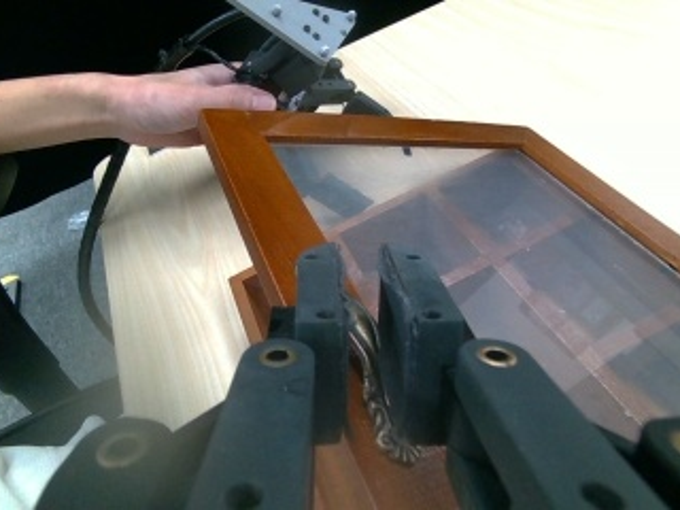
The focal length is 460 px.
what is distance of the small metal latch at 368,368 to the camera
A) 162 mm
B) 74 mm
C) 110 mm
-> C
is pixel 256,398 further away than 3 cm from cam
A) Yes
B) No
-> A
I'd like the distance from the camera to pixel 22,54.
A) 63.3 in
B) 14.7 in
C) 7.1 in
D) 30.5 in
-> D
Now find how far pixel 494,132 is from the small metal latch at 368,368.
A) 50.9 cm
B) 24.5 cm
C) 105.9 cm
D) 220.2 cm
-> B
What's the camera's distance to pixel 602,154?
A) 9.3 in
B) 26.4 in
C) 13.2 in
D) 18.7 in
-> C
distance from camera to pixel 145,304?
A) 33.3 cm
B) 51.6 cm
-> A
